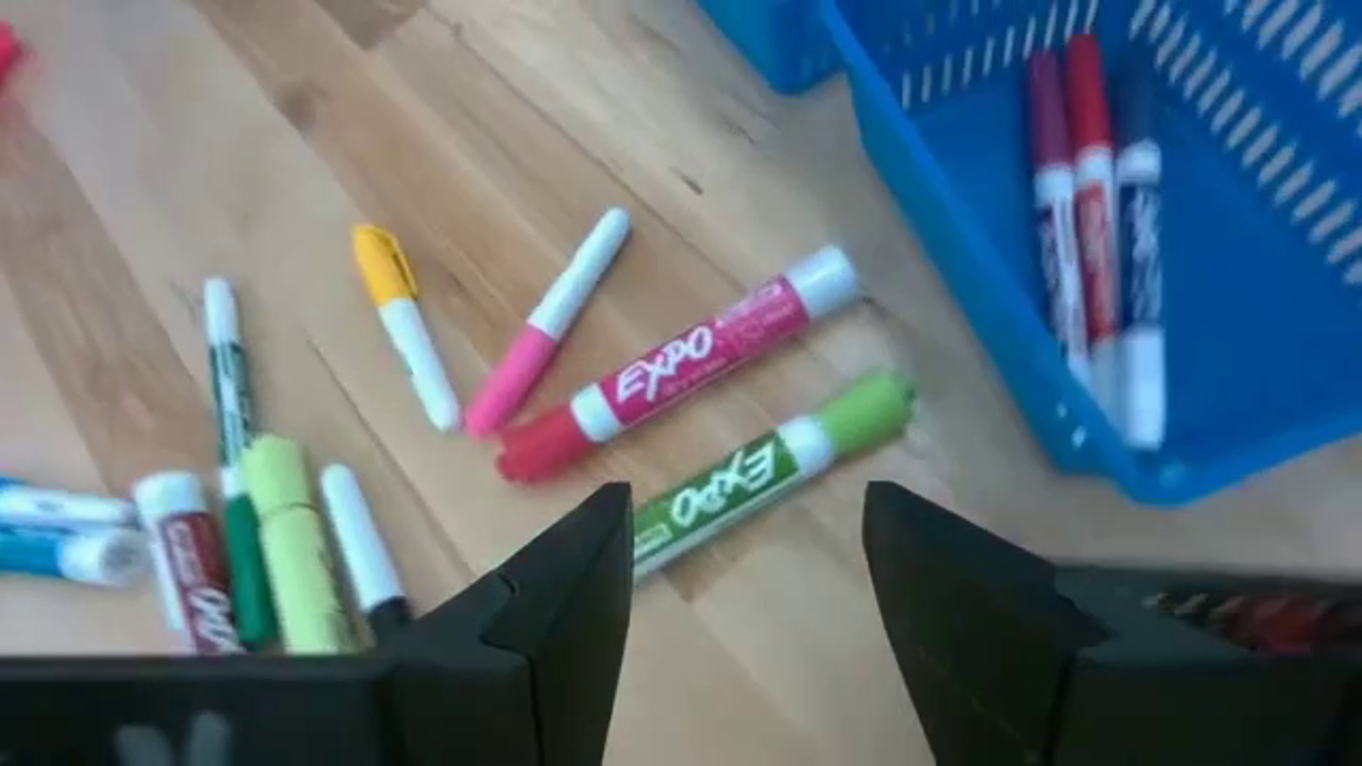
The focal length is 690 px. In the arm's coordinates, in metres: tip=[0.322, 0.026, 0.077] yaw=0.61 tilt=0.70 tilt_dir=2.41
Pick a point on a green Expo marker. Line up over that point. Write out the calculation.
Green Expo marker: at (771, 469)
Where the gripper would land: (784, 556)
Gap right in the image ≈ -0.002 m
Gap up in the image ≈ 0.022 m
Image right, in the arm's axes = (cos(yaw), sin(yaw)) = (cos(0.61), sin(0.61)) = (0.820, 0.573)
Image up, in the arm's axes = (-sin(yaw), cos(yaw)) = (-0.573, 0.820)
Move = gap right * image right + gap up * image up = -0.002 * (0.820, 0.573) + 0.022 * (-0.573, 0.820) = (-0.014, 0.017) m
Goal = tip + move = (0.322, 0.026) + (-0.014, 0.017) = (0.308, 0.043) m
Distance to move = sqrt((-0.014)^2 + 0.017^2) = 0.022 m
Lined up already (within 0.02 m)? 0.022 >= 0.02, so no
